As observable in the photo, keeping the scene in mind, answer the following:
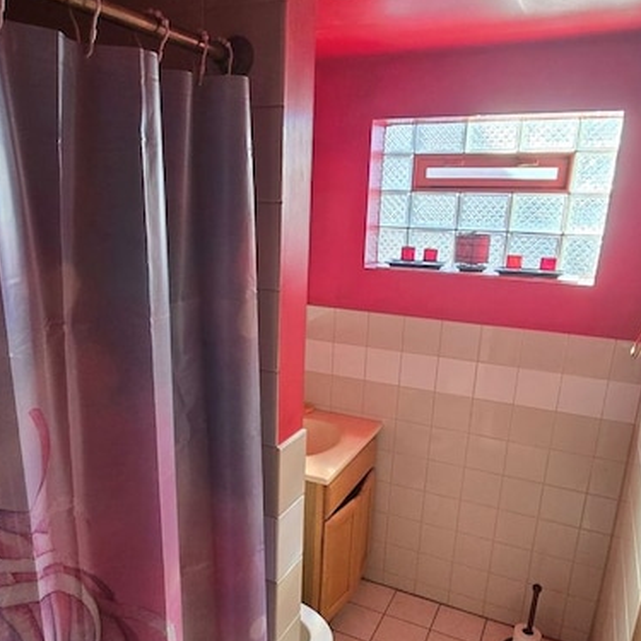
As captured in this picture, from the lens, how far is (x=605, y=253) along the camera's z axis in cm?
211

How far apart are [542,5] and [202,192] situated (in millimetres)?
1274

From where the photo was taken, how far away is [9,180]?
26.1 inches

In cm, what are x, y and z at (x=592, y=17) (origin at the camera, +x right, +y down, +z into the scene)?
(77, -86, 184)

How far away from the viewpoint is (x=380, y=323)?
2438mm

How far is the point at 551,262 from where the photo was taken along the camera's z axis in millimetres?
2266

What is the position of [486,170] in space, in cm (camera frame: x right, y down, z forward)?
(62, -56, 232)

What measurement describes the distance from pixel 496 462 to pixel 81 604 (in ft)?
6.02

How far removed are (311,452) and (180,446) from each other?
1490mm

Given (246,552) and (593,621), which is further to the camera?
(593,621)

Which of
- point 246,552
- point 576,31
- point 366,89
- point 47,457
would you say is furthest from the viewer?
point 366,89

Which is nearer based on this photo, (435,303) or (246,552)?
(246,552)

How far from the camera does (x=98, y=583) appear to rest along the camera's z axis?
2.66 feet

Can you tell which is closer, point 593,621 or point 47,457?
point 47,457

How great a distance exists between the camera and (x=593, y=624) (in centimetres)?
219

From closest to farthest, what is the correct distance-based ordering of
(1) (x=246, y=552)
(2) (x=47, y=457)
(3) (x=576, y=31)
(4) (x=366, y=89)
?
(2) (x=47, y=457)
(1) (x=246, y=552)
(3) (x=576, y=31)
(4) (x=366, y=89)

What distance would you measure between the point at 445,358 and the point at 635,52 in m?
1.15

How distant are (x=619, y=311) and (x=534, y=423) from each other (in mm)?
486

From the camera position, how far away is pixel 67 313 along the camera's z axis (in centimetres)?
76

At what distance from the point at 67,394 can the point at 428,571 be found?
215cm

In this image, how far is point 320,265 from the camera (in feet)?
8.28

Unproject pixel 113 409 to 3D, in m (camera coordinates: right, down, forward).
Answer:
(-0.30, 0.13, 0.80)

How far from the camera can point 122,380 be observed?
80 centimetres
